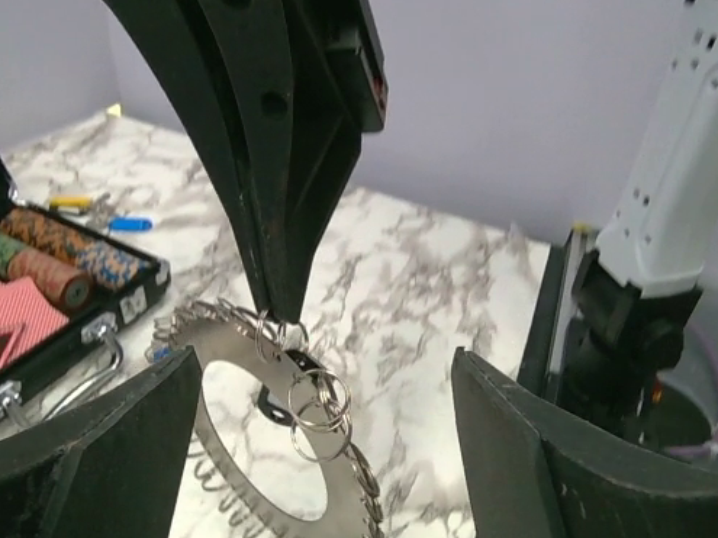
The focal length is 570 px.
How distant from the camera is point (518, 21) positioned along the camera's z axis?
2.192 ft

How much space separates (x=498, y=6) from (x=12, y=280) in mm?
593

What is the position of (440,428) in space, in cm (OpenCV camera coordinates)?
(6.9, 13.5, 47.7)

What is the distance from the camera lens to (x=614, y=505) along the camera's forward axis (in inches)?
2.39

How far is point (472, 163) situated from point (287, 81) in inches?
25.38

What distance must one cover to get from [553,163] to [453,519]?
49.5cm

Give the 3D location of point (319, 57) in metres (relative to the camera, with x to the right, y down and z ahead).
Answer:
(-0.012, -0.066, 0.180)

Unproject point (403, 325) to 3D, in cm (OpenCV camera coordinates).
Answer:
(4.6, 5.8, 57.8)

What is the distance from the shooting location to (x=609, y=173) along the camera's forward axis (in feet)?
2.371

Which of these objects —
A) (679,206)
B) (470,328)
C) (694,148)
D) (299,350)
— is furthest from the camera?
(470,328)

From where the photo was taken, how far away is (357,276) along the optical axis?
0.635m

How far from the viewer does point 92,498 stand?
0.087m

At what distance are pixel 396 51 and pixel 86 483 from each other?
727 mm

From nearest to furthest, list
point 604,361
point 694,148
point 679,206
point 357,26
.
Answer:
point 357,26 → point 694,148 → point 679,206 → point 604,361

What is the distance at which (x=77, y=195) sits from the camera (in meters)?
0.696

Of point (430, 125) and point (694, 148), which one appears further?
point (430, 125)

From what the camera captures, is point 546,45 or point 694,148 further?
point 546,45

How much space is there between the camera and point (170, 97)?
0.175m

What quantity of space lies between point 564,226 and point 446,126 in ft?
0.696

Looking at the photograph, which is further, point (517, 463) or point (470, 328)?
point (470, 328)

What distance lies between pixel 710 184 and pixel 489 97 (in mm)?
396

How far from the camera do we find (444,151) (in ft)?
2.572

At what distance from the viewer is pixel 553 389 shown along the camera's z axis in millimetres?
533
